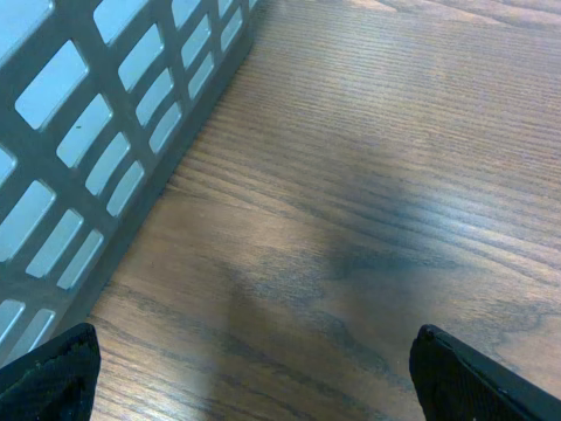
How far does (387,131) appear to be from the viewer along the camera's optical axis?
0.232 metres

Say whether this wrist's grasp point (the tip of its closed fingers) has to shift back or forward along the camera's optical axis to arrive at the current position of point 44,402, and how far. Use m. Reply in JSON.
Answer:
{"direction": "back", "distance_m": 0.023}

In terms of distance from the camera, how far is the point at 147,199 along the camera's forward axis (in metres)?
0.208

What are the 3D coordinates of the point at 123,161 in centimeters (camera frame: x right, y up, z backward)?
(-7.3, 2.3, -17.1)

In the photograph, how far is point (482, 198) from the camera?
0.695 ft

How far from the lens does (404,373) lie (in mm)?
176

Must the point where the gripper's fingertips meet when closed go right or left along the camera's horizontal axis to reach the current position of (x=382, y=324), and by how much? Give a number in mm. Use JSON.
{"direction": "right", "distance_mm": 57}

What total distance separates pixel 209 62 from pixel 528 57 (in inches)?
7.98

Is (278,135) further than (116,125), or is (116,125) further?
(278,135)

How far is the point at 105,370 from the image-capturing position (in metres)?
0.176

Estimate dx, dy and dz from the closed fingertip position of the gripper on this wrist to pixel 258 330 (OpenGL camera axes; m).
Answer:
(-0.002, -0.024, -0.090)

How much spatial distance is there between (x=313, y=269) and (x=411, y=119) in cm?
11.1

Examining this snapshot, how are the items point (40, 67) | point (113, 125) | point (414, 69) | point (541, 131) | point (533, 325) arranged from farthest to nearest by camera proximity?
point (414, 69)
point (541, 131)
point (533, 325)
point (113, 125)
point (40, 67)

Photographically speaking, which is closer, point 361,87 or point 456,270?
point 456,270

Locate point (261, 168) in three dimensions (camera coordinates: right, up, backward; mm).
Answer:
(-12, 24, -222)

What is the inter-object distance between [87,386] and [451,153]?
0.694 ft

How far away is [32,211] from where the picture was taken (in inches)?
8.09

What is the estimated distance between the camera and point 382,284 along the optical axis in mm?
193

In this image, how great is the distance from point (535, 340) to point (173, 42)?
0.705 feet

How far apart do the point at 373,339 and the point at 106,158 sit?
0.163 m

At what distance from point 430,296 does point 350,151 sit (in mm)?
90

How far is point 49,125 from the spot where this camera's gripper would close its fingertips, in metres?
0.093

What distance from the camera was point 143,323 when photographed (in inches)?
7.32

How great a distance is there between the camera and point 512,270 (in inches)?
7.69

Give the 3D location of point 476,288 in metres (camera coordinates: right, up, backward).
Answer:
(0.095, -0.038, -0.192)

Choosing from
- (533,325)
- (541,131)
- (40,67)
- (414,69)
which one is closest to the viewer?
(40,67)
